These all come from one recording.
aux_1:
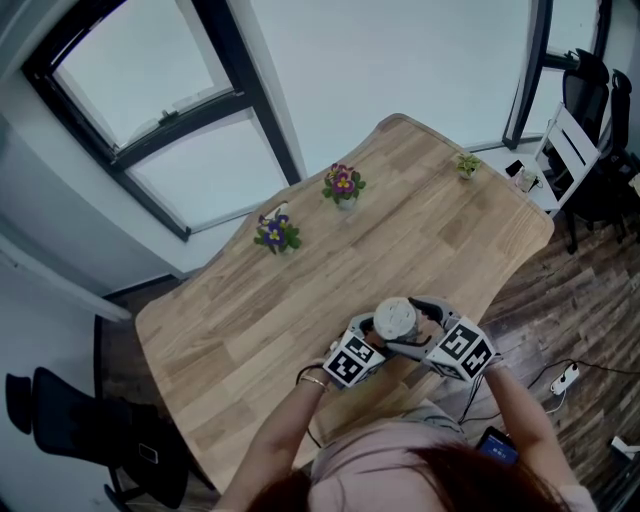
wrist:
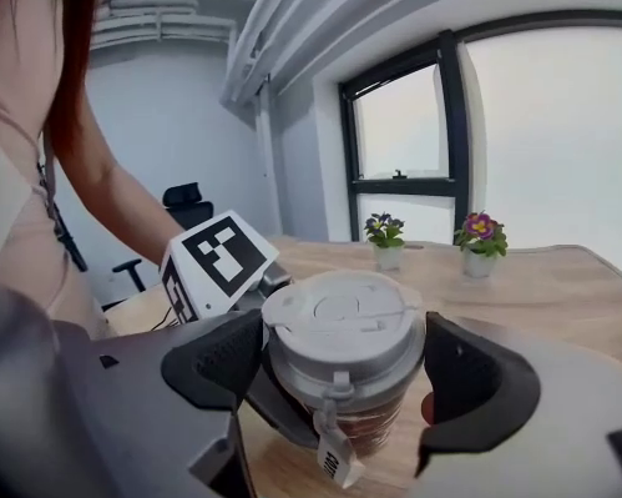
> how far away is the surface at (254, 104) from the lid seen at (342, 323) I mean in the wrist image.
approximately 231.4 cm
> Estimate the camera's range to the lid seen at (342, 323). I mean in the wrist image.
approximately 7.5 cm
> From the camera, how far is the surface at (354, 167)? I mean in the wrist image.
approximately 143.1 cm
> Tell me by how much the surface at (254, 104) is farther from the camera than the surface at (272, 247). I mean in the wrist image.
approximately 148.0 cm
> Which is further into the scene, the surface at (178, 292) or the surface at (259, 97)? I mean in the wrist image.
the surface at (259, 97)
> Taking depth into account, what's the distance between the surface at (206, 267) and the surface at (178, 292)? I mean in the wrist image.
approximately 2.8 cm
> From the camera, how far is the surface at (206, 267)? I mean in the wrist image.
approximately 12.4 cm
